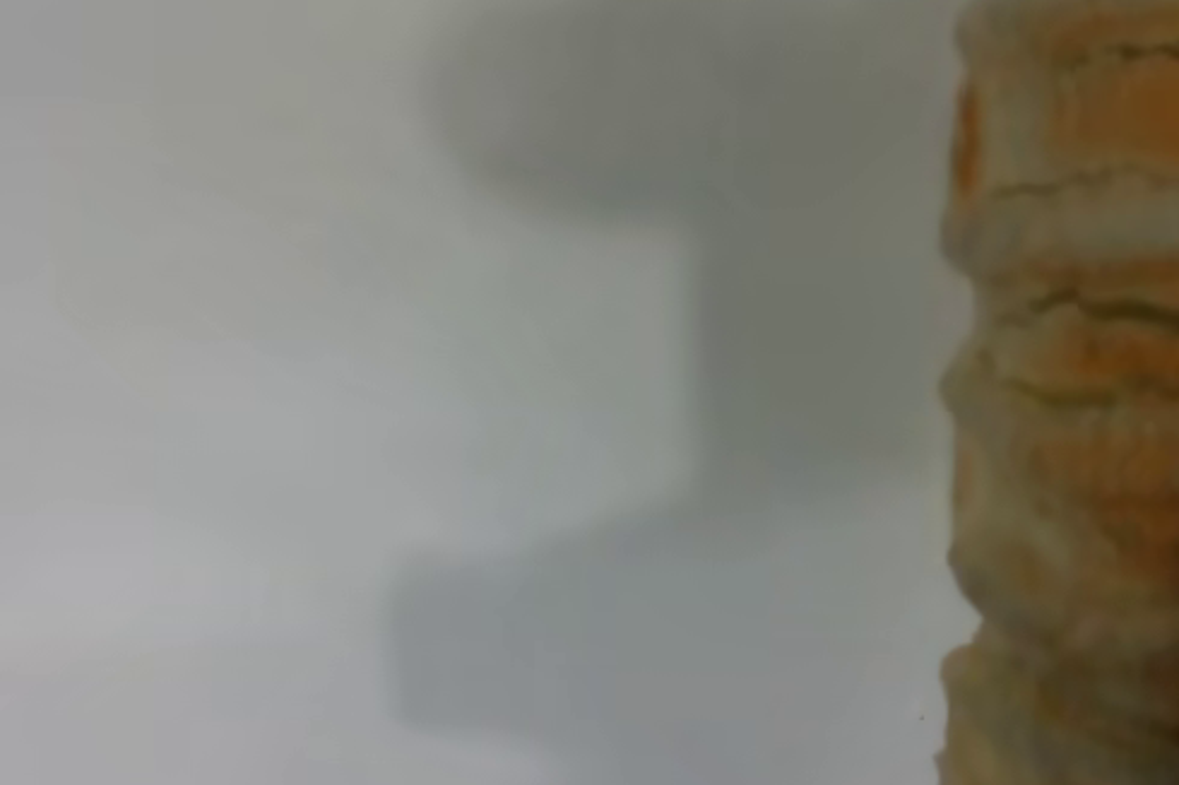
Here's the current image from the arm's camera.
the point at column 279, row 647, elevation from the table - 0 cm.
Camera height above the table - 20 cm.
